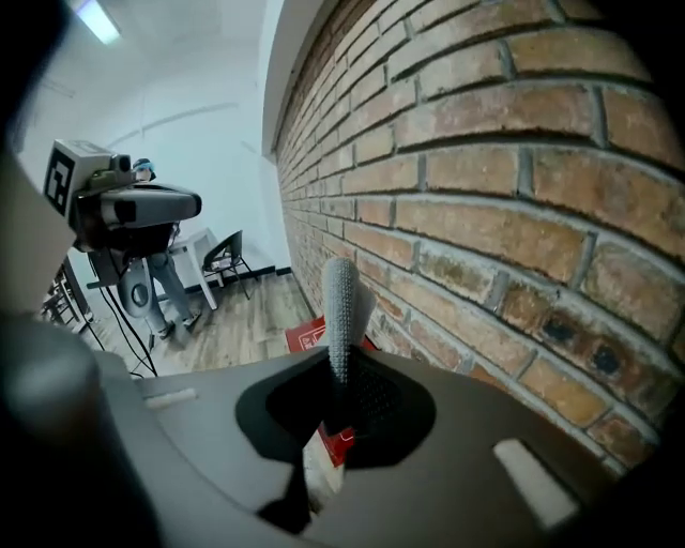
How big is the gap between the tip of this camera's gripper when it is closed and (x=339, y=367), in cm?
2.1

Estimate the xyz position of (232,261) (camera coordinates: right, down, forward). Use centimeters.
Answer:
(-112.4, -6.7, 145.9)

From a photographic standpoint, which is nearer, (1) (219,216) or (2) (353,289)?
(2) (353,289)

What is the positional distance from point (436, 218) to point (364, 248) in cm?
18.6

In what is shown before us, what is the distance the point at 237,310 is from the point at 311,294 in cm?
87.8

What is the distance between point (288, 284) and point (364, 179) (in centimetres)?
170.5

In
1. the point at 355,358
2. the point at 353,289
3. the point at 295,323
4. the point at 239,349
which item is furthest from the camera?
the point at 295,323

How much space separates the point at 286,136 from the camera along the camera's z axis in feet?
2.77

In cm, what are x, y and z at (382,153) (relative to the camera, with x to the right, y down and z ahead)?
(6.5, -18.9, 23.0)

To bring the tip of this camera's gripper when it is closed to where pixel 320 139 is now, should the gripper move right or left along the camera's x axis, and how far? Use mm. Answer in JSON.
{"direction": "left", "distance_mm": 63}

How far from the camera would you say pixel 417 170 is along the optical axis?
18.5cm

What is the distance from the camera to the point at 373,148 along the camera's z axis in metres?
0.24

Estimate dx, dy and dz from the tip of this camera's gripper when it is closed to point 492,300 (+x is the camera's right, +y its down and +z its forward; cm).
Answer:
(16.8, -1.8, 3.0)

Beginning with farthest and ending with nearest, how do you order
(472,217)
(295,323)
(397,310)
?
(295,323)
(397,310)
(472,217)

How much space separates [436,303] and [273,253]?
1992 millimetres

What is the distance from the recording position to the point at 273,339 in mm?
1067

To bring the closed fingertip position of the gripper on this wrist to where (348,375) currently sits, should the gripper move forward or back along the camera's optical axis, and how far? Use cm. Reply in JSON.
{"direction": "back", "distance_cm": 2.0}

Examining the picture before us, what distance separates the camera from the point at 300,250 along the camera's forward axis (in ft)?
3.76

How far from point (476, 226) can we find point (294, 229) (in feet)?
3.85

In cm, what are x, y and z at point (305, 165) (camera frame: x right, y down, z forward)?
(-15.8, -43.2, 60.3)

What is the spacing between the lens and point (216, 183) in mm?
1399

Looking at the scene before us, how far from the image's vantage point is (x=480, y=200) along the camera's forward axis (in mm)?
128

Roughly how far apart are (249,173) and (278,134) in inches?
28.03

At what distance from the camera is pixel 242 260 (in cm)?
170.6

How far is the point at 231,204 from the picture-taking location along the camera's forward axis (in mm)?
1556

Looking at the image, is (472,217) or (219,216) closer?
(472,217)

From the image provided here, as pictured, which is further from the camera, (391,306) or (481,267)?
(391,306)
